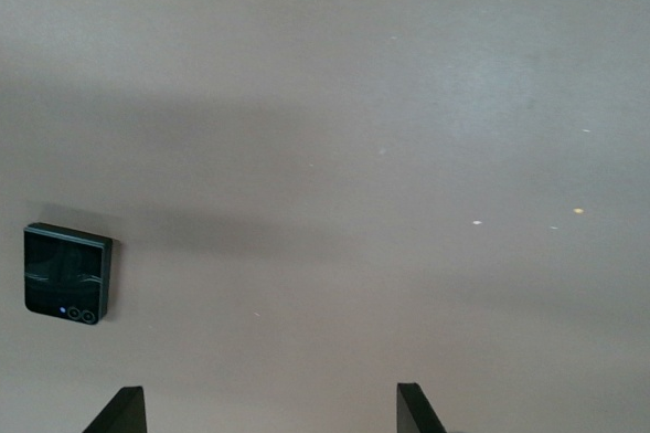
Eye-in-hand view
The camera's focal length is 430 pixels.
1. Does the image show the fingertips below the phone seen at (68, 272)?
Yes.
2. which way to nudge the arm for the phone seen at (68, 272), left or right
For the phone seen at (68, 272), it's left.
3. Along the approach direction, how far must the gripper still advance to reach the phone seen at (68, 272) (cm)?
The phone seen at (68, 272): 21.3 cm.
